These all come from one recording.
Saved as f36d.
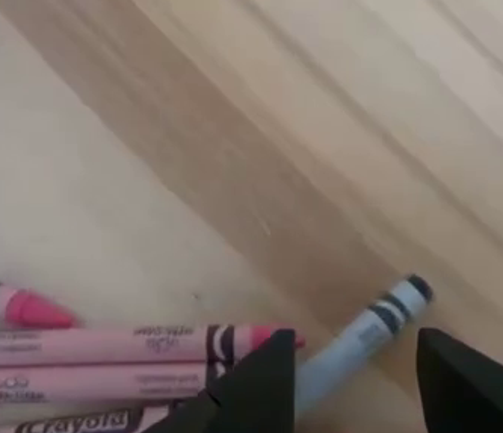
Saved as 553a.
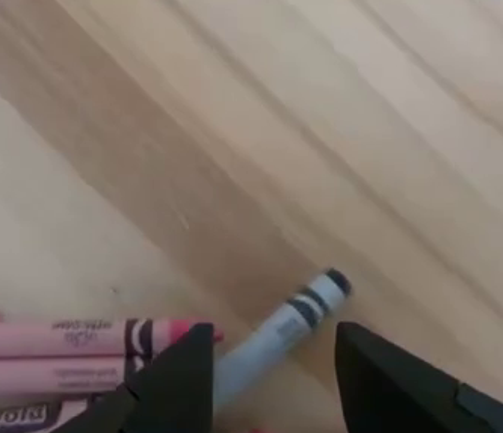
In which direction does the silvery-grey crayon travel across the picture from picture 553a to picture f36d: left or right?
Right.
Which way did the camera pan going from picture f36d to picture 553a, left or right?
Right.
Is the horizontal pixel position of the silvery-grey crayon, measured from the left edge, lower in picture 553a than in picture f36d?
Yes.
